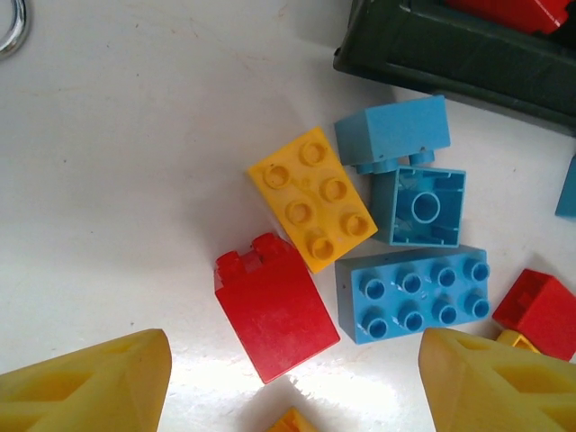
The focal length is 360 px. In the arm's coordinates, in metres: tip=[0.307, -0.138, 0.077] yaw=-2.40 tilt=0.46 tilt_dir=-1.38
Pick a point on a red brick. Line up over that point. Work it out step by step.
Red brick: pixel (275, 307)
Where the gripper would land: (273, 312)
Gap right in the image ≈ 0.001 m
Gap up in the image ≈ 0.001 m
Image right, in the arm's axes = (cos(yaw), sin(yaw)) = (cos(-2.40), sin(-2.40)) = (-0.737, -0.675)
Image up, in the arm's axes = (-sin(yaw), cos(yaw)) = (0.675, -0.737)
Move = gap right × image right + gap up × image up = 0.001 × (-0.737, -0.675) + 0.001 × (0.675, -0.737) = (0.000, -0.001) m
Goal = tip + move = (0.307, -0.138) + (0.000, -0.001) = (0.307, -0.139) m
Length of the move = √(0.000² + (-0.001)²) = 0.001 m
Lined up to begin with (within 0.02 m)? 0.001 < 0.02, so yes
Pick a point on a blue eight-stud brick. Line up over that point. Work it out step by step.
Blue eight-stud brick: pixel (412, 292)
Where the gripper would land: (273, 312)
Gap right in the image ≈ 0.058 m
Gap up in the image ≈ 0.000 m
Image right, in the arm's axes = (cos(yaw), sin(yaw)) = (cos(-2.40), sin(-2.40)) = (-0.737, -0.675)
Image up, in the arm's axes = (-sin(yaw), cos(yaw)) = (0.675, -0.737)
Move = gap right × image right + gap up × image up = 0.058 × (-0.737, -0.675) + 0.000 × (0.675, -0.737) = (-0.043, -0.039) m
Goal = tip + move = (0.307, -0.138) + (-0.043, -0.039) = (0.264, -0.177) m
Length of the move = √((-0.043)² + (-0.039)²) = 0.058 m
Lined up to begin with (within 0.02 m)? 0.058 ≥ 0.02, so no
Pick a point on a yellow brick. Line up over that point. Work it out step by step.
Yellow brick: pixel (312, 198)
Where the gripper would land: (273, 312)
Gap right in the image ≈ 0.019 m
Gap up in the image ≈ 0.038 m
Image right, in the arm's axes = (cos(yaw), sin(yaw)) = (cos(-2.40), sin(-2.40)) = (-0.737, -0.675)
Image up, in the arm's axes = (-sin(yaw), cos(yaw)) = (0.675, -0.737)
Move = gap right × image right + gap up × image up = 0.019 × (-0.737, -0.675) + 0.038 × (0.675, -0.737) = (0.012, -0.041) m
Goal = tip + move = (0.307, -0.138) + (0.012, -0.041) = (0.319, -0.179) m
Length of the move = √(0.012² + (-0.041)²) = 0.043 m
Lined up to begin with (within 0.02 m)? 0.043 ≥ 0.02, so no
